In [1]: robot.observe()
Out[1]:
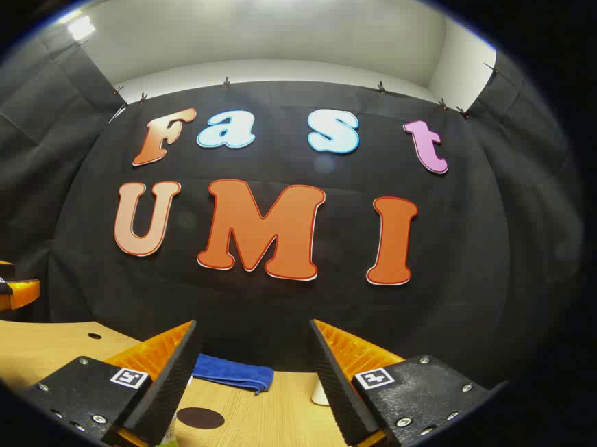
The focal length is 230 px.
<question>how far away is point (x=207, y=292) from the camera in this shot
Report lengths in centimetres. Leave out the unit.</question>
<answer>57</answer>
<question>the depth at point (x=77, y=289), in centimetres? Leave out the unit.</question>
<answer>46</answer>
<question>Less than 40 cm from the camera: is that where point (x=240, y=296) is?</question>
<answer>nope</answer>
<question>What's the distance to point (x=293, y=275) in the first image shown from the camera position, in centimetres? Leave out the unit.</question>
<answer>59</answer>
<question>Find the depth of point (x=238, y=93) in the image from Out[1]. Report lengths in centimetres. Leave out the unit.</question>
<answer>87</answer>
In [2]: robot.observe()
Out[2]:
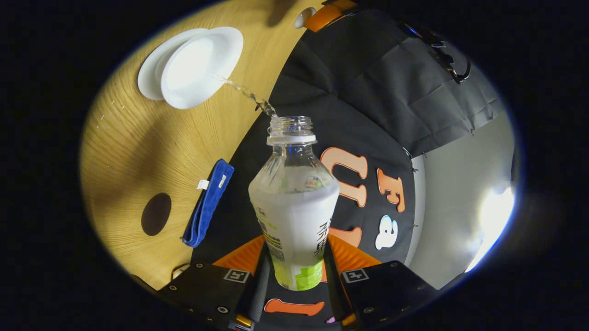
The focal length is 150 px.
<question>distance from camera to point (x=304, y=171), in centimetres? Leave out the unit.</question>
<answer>8</answer>
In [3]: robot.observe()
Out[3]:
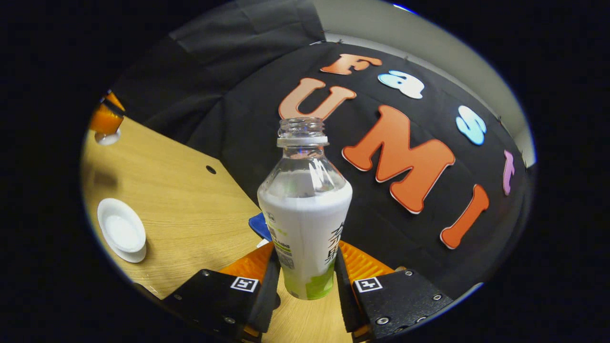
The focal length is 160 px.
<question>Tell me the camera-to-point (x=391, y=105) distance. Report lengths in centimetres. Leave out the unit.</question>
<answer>49</answer>
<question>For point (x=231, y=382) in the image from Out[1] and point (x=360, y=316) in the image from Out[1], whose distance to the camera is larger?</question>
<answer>point (x=360, y=316) in the image from Out[1]</answer>
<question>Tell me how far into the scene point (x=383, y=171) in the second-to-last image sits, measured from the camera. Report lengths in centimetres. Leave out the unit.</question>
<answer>82</answer>
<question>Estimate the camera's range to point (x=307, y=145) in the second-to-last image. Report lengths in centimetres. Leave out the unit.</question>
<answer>9</answer>
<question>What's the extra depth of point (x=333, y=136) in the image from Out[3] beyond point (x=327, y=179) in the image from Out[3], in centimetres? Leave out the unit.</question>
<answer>44</answer>
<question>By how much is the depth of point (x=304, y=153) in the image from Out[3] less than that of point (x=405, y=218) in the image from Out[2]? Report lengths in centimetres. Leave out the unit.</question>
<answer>75</answer>
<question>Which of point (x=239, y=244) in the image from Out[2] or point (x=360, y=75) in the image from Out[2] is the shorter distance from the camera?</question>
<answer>point (x=239, y=244) in the image from Out[2]</answer>
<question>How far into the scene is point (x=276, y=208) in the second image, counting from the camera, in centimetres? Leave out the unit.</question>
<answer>7</answer>
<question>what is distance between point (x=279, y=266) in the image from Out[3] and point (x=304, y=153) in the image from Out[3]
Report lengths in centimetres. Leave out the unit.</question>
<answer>10</answer>
